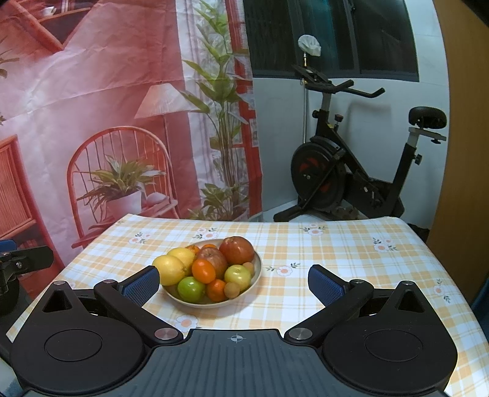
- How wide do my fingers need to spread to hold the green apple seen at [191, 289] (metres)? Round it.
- 0.05 metres
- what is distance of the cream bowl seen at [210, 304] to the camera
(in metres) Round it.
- 0.34 metres
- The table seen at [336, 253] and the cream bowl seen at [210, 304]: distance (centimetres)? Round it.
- 29 centimetres
